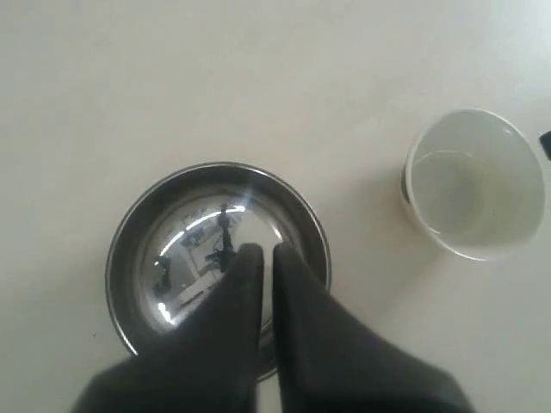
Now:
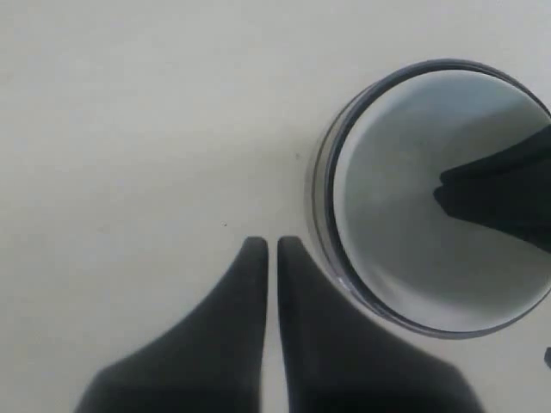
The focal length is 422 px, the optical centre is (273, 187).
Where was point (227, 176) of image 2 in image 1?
[90, 288]
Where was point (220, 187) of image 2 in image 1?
[86, 299]
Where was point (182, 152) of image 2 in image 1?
[44, 279]
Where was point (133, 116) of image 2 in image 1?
out of view
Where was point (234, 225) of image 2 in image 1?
[106, 330]
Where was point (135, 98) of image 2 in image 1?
out of view
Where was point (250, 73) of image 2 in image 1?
[92, 193]
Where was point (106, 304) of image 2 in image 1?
out of view
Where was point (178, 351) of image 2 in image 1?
on the gripper
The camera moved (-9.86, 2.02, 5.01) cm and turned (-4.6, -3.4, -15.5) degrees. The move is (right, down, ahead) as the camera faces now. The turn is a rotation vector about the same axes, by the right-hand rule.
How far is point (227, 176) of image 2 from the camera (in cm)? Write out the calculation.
Same point in image 1: (90, 288)
Lens distortion: small
Corrected for the turn = (90, 288) rotated by (4.6, 3.4, 15.5) degrees = (106, 204)
Shift in x = 106 - 227 = -121 px
Pixels from centre = 106 - 273 = -167 px
Depth = (focal length * move right - pixels from centre * move ahead) / shift = (422 * (-9.86) - (-167) * 5.01) / (-121) = (-4160.92 - (-836.67)) / (-121) = -3324.25 / (-121) = 27.5 cm
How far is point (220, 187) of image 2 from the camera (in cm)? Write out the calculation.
Same point in image 1: (86, 299)
Lens distortion: small
Corrected for the turn = (86, 299) rotated by (4.6, 3.4, 15.5) degrees = (100, 213)
Shift in x = 100 - 220 = -120 px
Pixels from centre = 100 - 273 = -173 px
Depth = (focal length * move right - pixels from centre * move ahead) / shift = (422 * (-9.86) - (-173) * 5.01) / (-120) = (-4160.92 - (-866.73)) / (-120) = -3294.19 / (-120) = 27.5 cm
